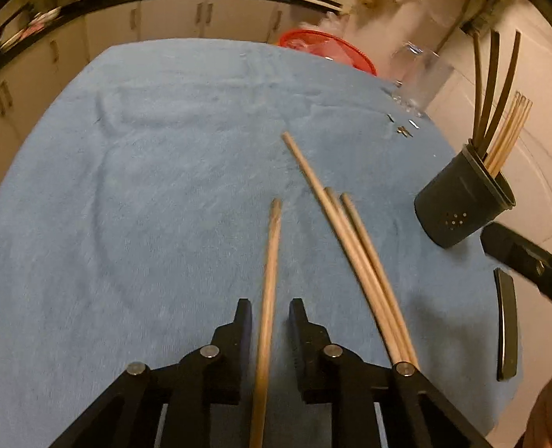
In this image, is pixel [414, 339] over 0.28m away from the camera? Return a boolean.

false

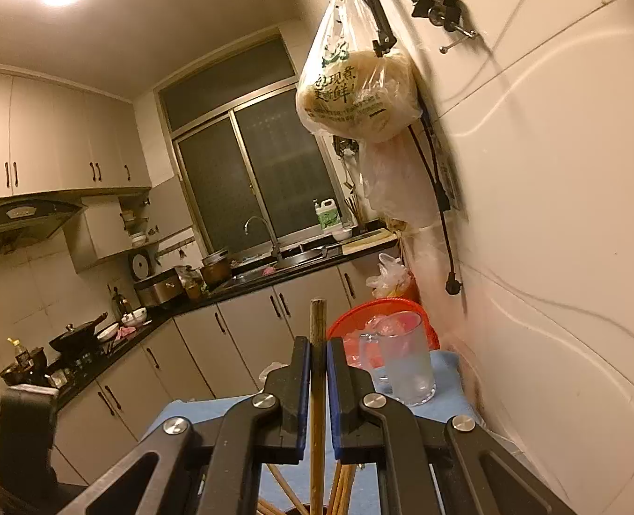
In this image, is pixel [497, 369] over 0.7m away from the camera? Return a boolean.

false

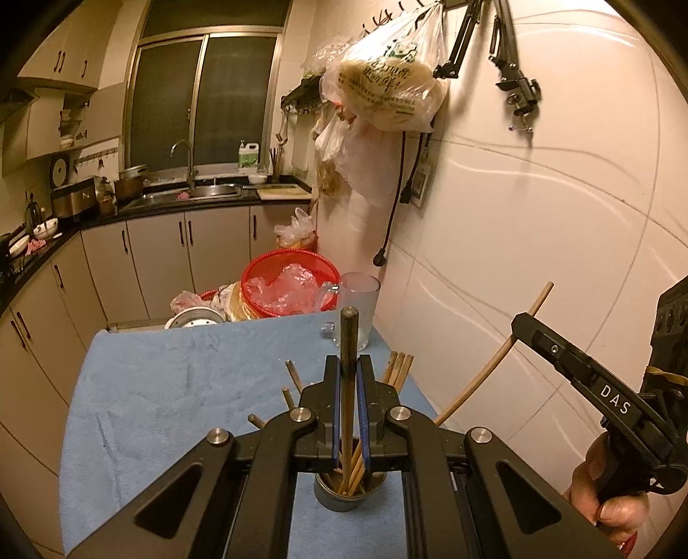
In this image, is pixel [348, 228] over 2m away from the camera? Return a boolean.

false

